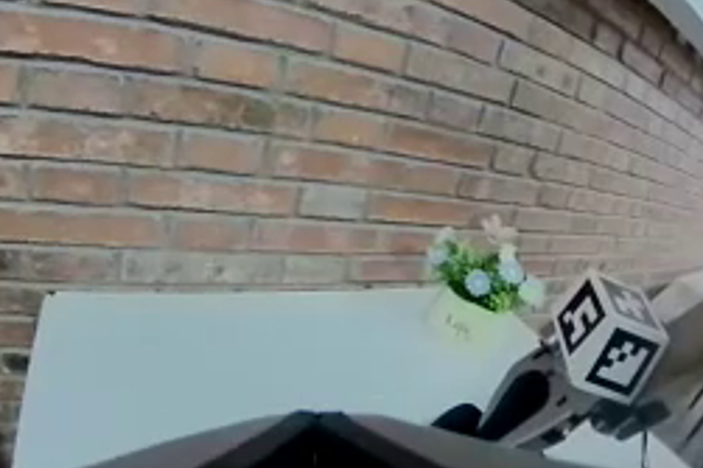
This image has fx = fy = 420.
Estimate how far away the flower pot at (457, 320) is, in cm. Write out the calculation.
Real size ≈ 11.1 cm
Edge pixels: (431, 306), (495, 335)
Size in pixels = √((495 − 431)² + (335 − 306)²) = 70 px
Depth = focal length × real size / size in pixels = 420 × 11.1 / 70 = 66.6 cm
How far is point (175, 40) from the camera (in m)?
0.48
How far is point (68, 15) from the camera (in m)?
0.42
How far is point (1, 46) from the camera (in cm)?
40.5
